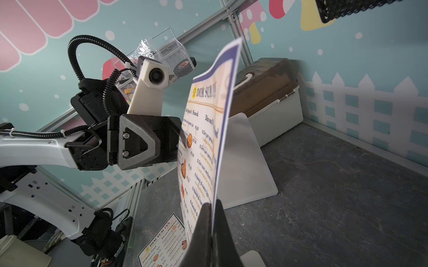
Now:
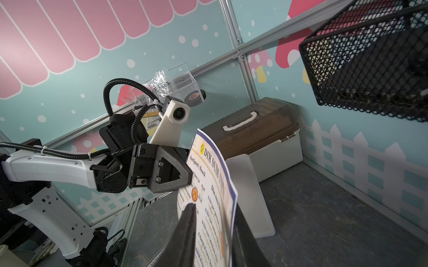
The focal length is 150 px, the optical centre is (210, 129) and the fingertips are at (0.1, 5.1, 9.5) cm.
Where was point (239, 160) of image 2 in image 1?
[236, 119]
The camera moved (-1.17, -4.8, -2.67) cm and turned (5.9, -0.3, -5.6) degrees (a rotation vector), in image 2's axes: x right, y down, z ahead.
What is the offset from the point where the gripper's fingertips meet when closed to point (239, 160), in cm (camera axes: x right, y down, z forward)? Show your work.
Match in image 1: (236, 119)
Lens distortion: small, but non-square pixels can throw off triangulation
Depth ~ 35.4 cm
Right of the camera ~ 6.8 cm
Down from the camera ~ 6.9 cm
Offset = (right, down, depth) - fingertips = (6.8, 6.9, 35.4) - (0.1, 5.1, 9.5) = (6.7, 1.8, 25.9) cm
Between the fingers? no
